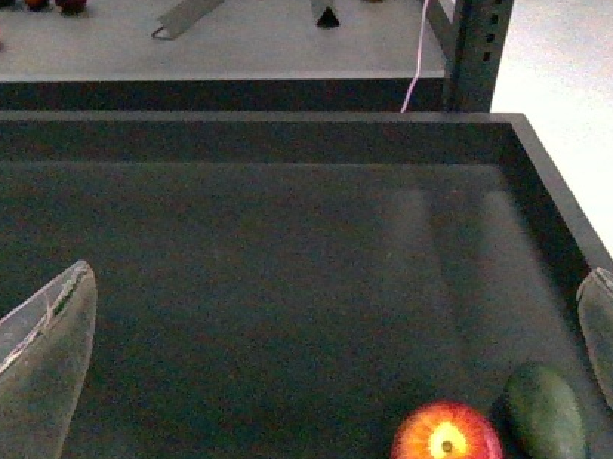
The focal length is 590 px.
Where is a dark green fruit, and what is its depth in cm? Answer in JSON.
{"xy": [545, 424], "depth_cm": 44.3}
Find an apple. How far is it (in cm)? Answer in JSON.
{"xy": [449, 452], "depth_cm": 40.7}
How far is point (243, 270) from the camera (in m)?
0.64
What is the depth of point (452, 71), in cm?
80.0
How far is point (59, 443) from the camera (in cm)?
8.6
